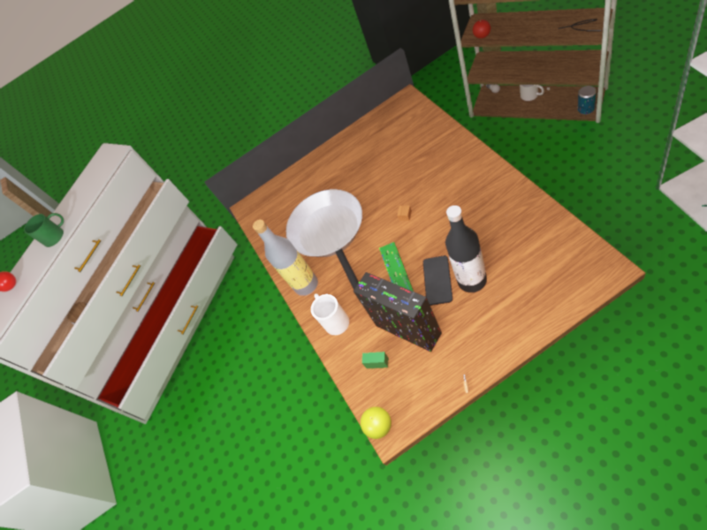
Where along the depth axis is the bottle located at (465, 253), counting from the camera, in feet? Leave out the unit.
3.9

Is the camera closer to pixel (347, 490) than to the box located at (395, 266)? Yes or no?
no

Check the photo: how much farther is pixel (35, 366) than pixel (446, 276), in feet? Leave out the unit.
1.8

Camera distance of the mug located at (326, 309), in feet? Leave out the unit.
4.7

